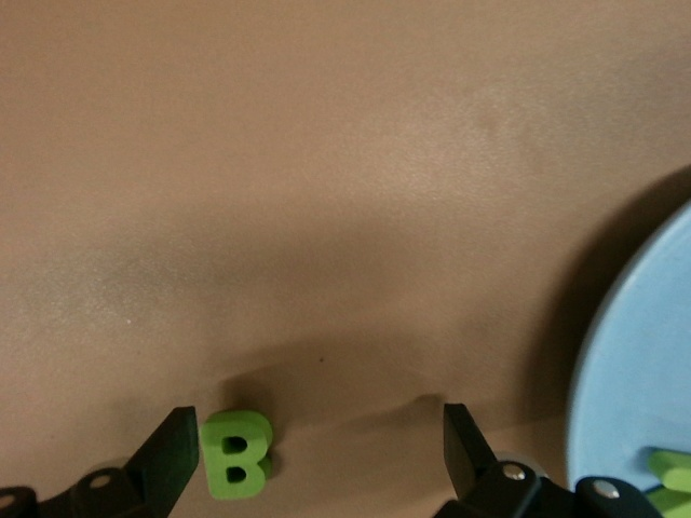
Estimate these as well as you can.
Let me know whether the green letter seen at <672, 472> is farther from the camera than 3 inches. yes
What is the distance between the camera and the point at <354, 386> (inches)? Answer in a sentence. From where the picture was taken, the point at <354, 386> is about 6.2 inches away.
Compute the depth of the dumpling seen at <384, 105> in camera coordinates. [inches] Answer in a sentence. I can't answer that: there isn't a dumpling in the photo.
